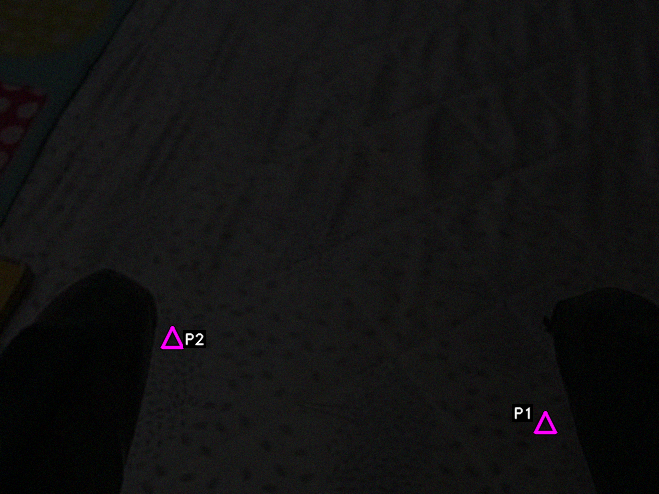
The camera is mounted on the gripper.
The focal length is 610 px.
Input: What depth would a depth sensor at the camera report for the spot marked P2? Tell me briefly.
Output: Roughly 41.6 centimeters.
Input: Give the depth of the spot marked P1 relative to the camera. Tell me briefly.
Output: It's roughly 41.4 centimeters from the lens.
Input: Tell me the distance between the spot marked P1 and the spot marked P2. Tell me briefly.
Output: Somewhere around 26.0 centimeters.
